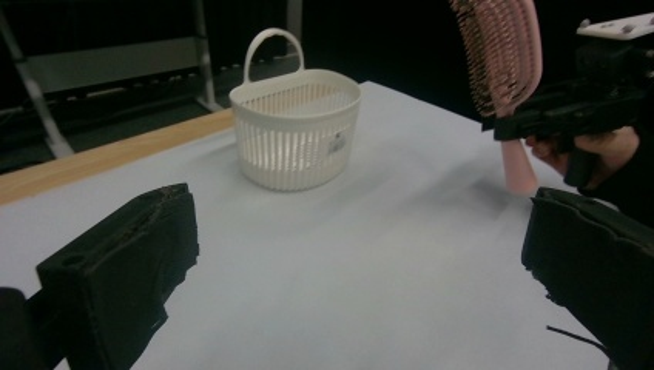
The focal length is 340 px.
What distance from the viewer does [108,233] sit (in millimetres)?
62

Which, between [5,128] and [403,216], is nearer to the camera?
[403,216]

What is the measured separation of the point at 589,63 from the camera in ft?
1.02

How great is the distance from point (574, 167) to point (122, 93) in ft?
7.59

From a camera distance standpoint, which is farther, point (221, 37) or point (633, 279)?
point (221, 37)

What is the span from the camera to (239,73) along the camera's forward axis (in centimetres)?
246.3

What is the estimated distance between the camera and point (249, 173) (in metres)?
0.40

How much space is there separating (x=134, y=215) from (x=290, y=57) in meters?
3.00

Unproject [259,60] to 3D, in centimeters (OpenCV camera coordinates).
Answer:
(-53.9, -100.1, 268.5)

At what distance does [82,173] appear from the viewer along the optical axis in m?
0.41

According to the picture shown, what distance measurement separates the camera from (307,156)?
0.37 metres

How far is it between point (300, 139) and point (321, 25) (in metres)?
1.33

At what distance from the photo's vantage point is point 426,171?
1.507 ft

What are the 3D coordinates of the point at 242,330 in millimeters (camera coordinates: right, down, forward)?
(-65, 113, 259)

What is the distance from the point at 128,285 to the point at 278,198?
1.078 feet

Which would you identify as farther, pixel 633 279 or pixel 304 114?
pixel 304 114

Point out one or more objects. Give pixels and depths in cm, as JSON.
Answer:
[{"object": "basket", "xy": [298, 134], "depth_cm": 34.5}, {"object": "brush", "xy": [498, 53], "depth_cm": 27.7}]

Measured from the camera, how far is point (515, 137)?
316 mm
